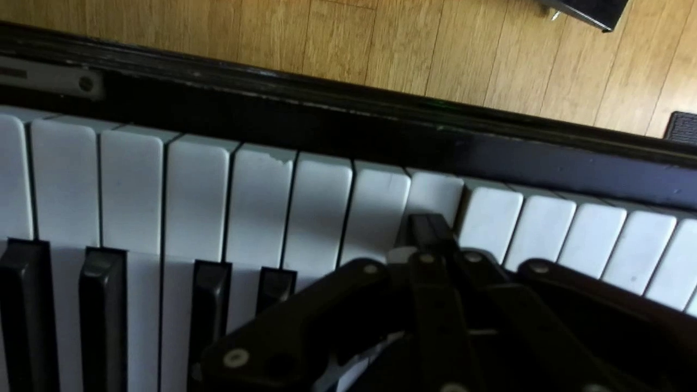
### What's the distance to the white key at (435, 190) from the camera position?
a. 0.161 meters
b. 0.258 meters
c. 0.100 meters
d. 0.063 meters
a. 0.161 meters

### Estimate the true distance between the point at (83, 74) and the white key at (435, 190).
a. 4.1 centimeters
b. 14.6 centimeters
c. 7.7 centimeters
b. 14.6 centimeters

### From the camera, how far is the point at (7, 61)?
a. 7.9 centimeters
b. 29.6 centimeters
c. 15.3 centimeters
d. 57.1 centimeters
c. 15.3 centimeters

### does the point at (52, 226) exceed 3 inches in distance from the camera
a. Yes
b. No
a. Yes

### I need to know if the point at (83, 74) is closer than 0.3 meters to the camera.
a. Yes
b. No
a. Yes

